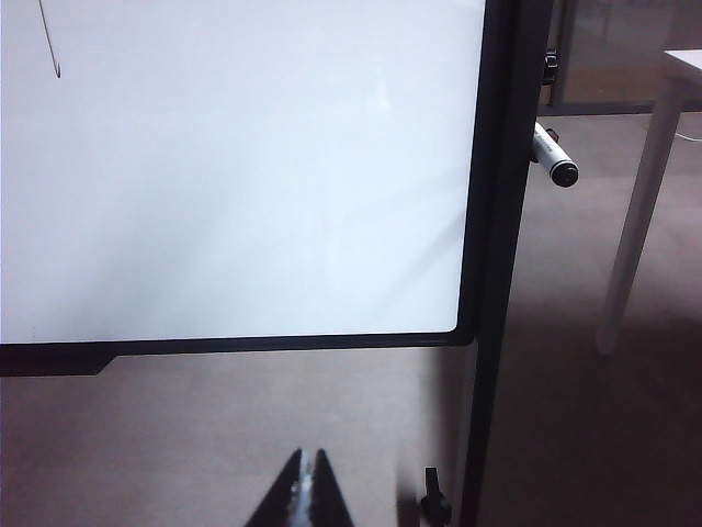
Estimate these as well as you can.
> Tell me how far into the scene pixel (389, 384) sits, measured from the camera.
135.3 cm, roughly.
> Give me the range from the camera to pixel (417, 176).
Close to 37.2 cm.
> Guess how far pixel (193, 499) is from the lens.
109.7 cm or so.
> Determine the distance from pixel (389, 384) to pixel (193, 499).
I get 54.7 cm.
> Please report the distance between the lens and pixel (627, 441).
Pixel (627, 441) sits about 115.7 cm away.
> How far does pixel (298, 318) lie from the point of view of this shot?
It's about 44.7 cm away.
> Which of pixel (635, 436) or pixel (570, 104) is the shorter distance from the camera?
The closer one is pixel (635, 436).
